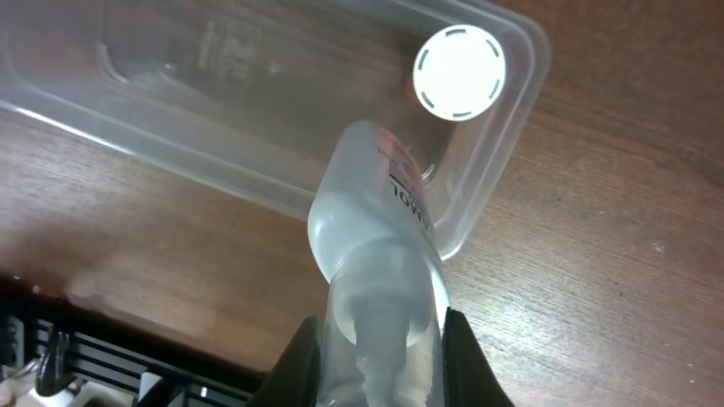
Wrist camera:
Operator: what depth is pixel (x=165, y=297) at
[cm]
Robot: Measured from the camera, pixel (x=165, y=297) is 36.5 centimetres away.
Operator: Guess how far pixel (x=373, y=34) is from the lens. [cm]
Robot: The distance between the lens and pixel (x=373, y=34) is 26.9 centimetres.
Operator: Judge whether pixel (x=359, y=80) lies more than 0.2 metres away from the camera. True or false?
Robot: true
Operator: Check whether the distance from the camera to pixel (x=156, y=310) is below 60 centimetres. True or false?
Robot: true
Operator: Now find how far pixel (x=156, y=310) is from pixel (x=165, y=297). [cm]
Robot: Going straight from pixel (x=165, y=297) to pixel (x=156, y=310) covers 2.0 centimetres.
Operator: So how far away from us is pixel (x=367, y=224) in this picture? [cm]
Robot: The distance between the lens and pixel (x=367, y=224) is 10.0 centimetres.
